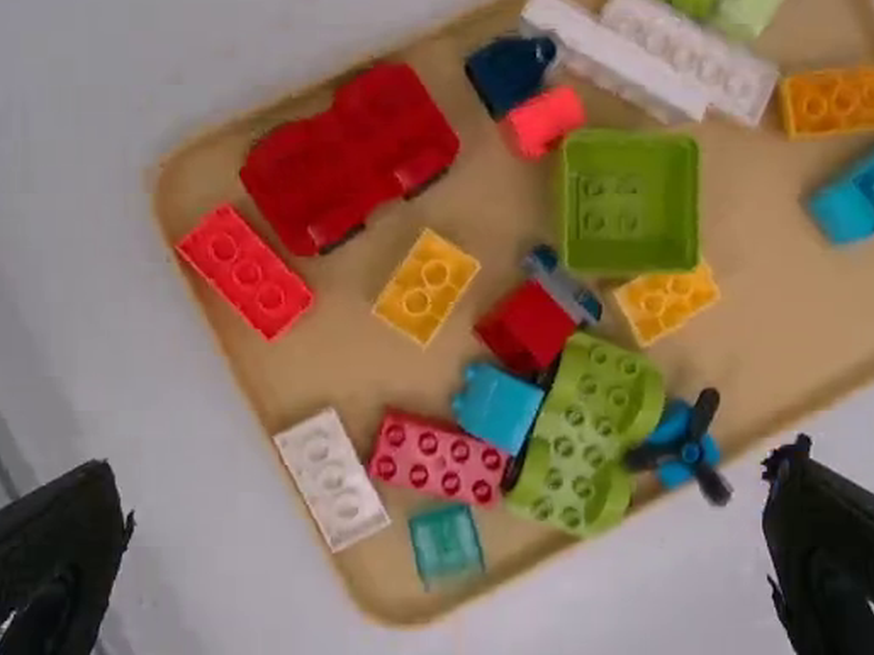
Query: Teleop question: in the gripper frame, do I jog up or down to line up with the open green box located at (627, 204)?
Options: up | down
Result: down
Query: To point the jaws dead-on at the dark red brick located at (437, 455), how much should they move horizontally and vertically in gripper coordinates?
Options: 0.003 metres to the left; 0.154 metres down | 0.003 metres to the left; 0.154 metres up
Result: 0.003 metres to the left; 0.154 metres down
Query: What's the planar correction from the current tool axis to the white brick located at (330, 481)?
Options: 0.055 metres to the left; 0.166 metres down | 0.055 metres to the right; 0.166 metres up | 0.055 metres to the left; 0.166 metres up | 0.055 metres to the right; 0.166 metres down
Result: 0.055 metres to the left; 0.166 metres down
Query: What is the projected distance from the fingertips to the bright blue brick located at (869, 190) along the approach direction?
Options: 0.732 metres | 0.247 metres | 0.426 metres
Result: 0.247 metres
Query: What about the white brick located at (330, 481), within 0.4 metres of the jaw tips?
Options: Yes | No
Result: Yes
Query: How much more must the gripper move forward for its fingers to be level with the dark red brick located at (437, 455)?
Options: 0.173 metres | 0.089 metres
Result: 0.173 metres
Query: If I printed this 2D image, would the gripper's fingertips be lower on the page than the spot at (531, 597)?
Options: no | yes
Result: no
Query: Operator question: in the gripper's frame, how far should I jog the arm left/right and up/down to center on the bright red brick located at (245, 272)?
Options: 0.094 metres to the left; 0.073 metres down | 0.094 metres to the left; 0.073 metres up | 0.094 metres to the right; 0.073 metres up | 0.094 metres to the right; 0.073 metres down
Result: 0.094 metres to the left; 0.073 metres down
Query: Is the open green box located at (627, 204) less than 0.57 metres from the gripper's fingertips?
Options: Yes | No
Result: Yes
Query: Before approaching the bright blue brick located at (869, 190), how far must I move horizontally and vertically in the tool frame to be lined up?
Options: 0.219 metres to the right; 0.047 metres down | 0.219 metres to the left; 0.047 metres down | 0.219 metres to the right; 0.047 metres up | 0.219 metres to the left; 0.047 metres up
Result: 0.219 metres to the right; 0.047 metres down
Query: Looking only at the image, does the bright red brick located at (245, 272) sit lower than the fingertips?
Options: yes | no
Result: no
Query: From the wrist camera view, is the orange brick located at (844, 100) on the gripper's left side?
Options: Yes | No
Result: No
